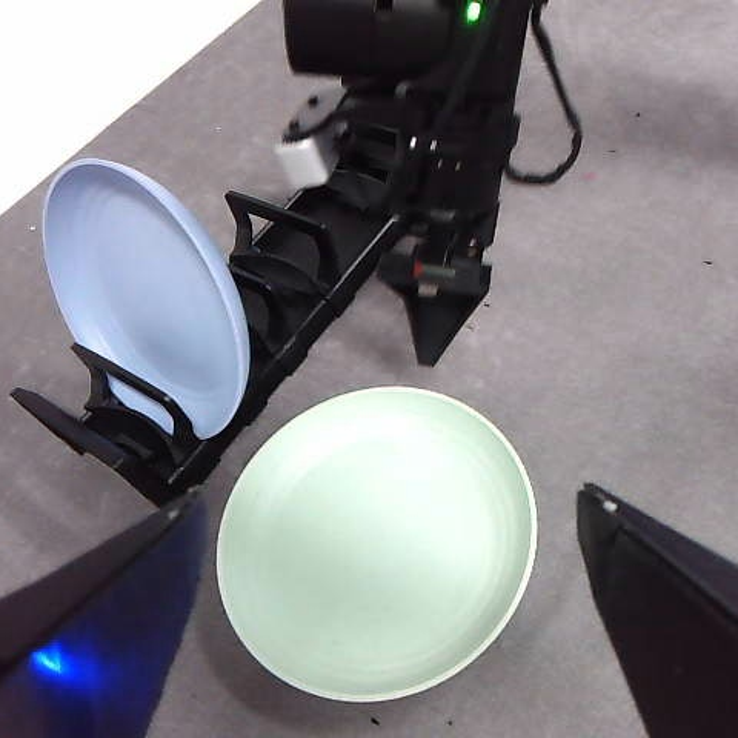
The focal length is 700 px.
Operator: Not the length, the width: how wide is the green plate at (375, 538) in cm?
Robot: 19.7
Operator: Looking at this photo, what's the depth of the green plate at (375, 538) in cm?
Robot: 44.9
